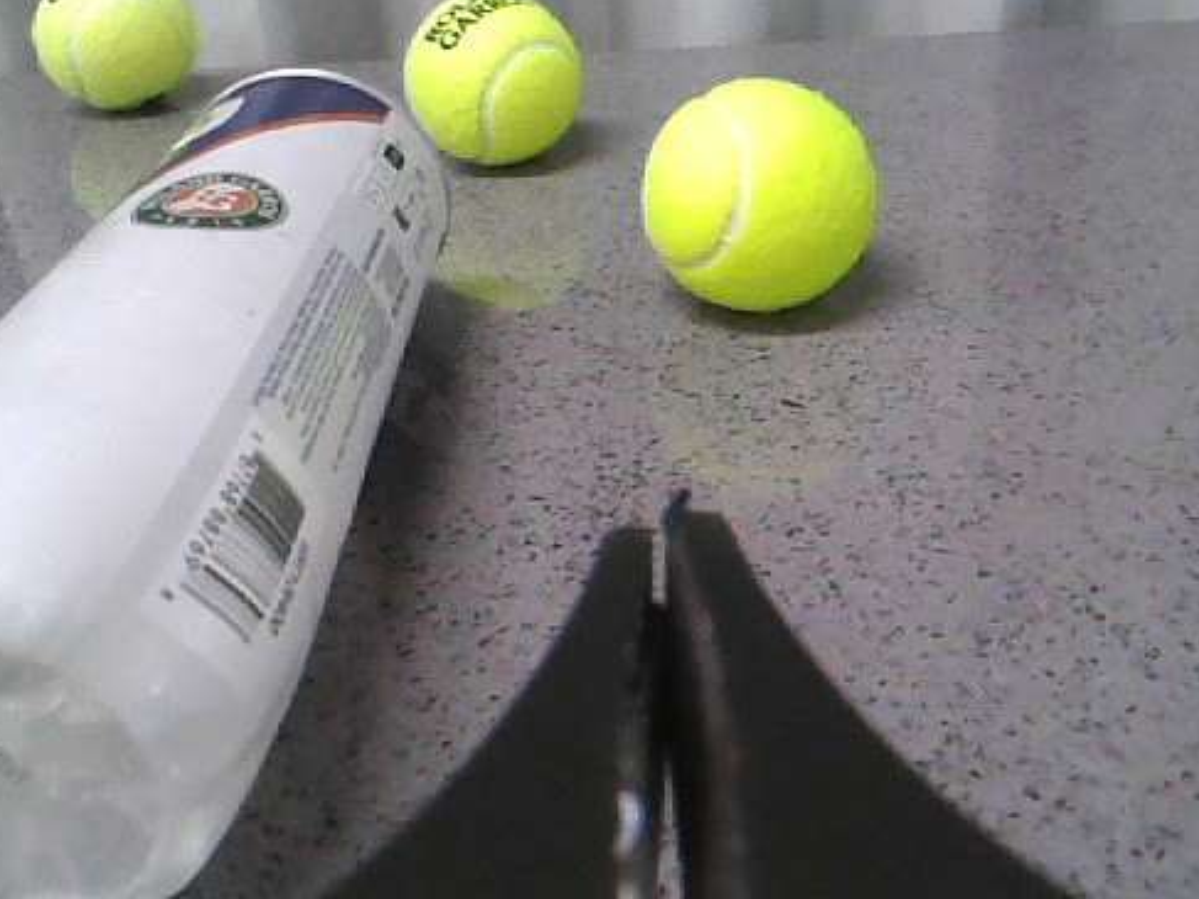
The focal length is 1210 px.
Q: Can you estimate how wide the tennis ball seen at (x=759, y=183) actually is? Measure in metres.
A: 0.065m.
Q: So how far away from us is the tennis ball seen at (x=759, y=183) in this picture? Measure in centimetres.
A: 31.7cm.
